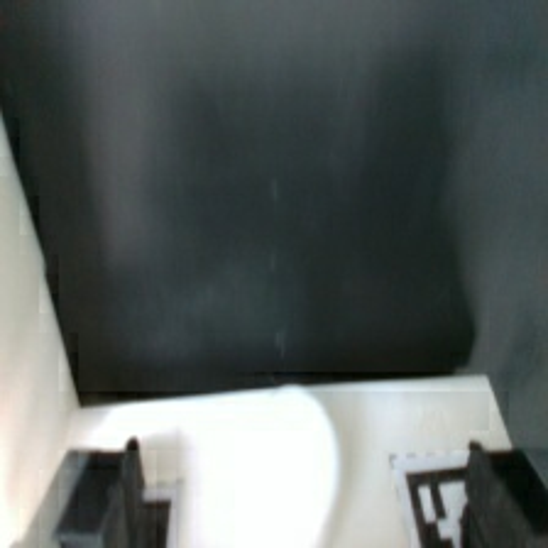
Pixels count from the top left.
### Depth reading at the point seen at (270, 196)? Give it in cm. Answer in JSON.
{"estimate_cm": 8.5}

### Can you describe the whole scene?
Most of the view is filled by a smooth, dark grey or black surface, with a pale surface along the left side and the bottom. A very bright, white rounded shape sits at the bottom edge, with the dark tips of a gripper in the two lower corners. A black-and-white square-patterned marker is partly visible by the right fingertip, and the image is blurry overall.

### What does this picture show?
A blurry close-up shows a large dark panel or surface above a pale one, with a bright white rounded shape at the bottom between two dark gripper fingers.

